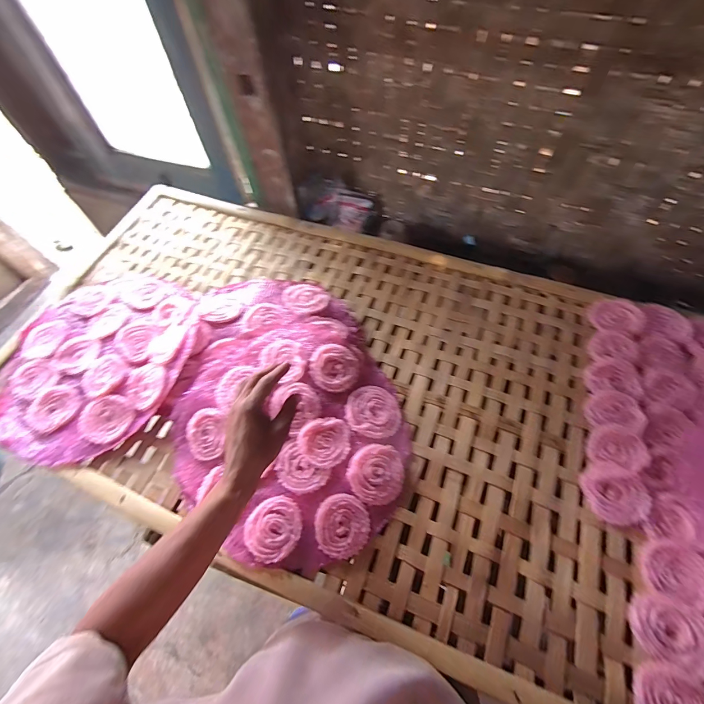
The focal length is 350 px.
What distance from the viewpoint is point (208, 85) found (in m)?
0.664

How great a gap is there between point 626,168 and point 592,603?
0.656m

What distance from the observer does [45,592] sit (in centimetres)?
112.8

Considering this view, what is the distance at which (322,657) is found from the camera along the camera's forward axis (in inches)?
13.54

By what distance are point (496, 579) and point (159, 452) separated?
49.8 cm

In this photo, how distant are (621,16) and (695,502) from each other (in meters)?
0.624

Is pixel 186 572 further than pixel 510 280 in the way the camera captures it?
No

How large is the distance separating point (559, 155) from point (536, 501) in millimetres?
573

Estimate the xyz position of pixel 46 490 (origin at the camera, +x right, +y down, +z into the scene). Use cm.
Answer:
(-113.2, 51.6, 129.8)

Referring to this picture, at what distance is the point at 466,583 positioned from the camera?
432mm

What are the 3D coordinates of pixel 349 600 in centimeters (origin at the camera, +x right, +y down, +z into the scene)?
(-0.3, 30.4, 42.8)

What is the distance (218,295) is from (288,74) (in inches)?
17.53

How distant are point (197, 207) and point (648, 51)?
81.0cm

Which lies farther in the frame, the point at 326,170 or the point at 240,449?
the point at 326,170

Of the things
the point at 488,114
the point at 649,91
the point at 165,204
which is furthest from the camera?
the point at 165,204

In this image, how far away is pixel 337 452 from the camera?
1.641 ft

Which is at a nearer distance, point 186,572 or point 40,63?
point 186,572

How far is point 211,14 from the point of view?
0.540 meters

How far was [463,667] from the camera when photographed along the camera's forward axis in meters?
0.390

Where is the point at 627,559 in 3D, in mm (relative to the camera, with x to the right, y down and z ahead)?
(341, 257, 433)

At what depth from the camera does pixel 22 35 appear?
697 millimetres

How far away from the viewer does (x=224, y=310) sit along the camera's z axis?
0.626 meters

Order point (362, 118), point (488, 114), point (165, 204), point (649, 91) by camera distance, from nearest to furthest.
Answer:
1. point (649, 91)
2. point (488, 114)
3. point (362, 118)
4. point (165, 204)
